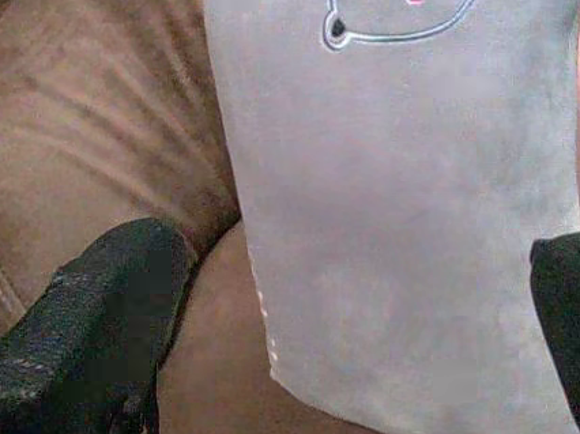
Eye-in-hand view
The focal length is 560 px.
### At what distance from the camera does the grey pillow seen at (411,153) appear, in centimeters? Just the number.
30.1

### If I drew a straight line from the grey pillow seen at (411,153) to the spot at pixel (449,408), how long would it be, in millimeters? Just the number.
186

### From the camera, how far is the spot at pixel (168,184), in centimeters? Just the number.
62.7

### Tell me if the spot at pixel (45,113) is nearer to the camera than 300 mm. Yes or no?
No.

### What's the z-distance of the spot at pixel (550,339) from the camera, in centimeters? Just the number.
9.5

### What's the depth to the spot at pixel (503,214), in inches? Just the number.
12.1

